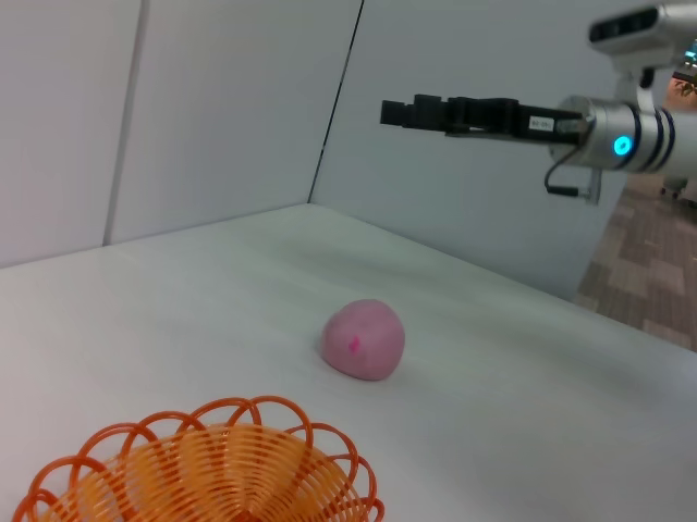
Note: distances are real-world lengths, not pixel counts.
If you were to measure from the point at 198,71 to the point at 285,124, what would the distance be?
19.1 cm

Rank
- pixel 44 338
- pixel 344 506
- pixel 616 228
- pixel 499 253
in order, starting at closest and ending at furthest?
pixel 344 506 < pixel 44 338 < pixel 499 253 < pixel 616 228

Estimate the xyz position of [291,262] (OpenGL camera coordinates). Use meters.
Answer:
(-0.052, 0.002, -0.699)

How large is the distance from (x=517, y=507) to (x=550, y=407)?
155 mm

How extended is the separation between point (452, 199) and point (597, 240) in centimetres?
18.5

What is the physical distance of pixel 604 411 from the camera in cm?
57.0

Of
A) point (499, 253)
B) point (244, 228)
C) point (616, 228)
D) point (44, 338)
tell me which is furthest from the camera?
point (616, 228)

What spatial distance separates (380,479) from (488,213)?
1.735ft

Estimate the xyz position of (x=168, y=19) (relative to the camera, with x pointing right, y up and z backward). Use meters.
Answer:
(-0.146, 0.208, -0.567)

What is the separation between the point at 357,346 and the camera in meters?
0.490

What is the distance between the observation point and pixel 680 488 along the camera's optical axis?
484 millimetres

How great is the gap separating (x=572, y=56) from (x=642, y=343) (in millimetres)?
343

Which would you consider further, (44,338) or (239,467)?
(44,338)

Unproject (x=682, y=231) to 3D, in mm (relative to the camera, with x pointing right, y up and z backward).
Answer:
(2586, 252, -5083)

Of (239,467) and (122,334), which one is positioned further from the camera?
(122,334)

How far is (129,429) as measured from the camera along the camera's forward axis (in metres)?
0.306

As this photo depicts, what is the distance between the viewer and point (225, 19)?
633 millimetres

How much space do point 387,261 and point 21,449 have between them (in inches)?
19.98

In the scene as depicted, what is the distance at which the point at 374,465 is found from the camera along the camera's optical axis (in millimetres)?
409

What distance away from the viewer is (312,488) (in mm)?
351

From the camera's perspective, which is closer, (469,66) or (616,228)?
(469,66)

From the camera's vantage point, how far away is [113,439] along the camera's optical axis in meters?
0.365

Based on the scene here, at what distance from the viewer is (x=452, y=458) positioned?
1.443ft
